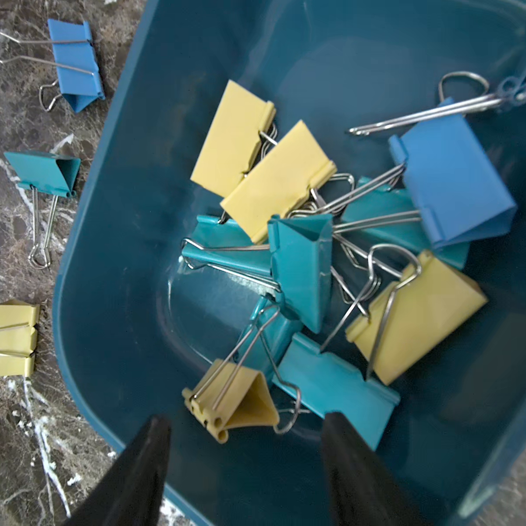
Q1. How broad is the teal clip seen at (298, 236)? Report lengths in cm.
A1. 2.6 cm

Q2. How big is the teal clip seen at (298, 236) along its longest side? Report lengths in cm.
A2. 4.6 cm

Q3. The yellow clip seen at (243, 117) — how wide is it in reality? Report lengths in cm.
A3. 2.7 cm

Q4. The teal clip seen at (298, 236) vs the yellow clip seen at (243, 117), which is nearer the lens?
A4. the teal clip

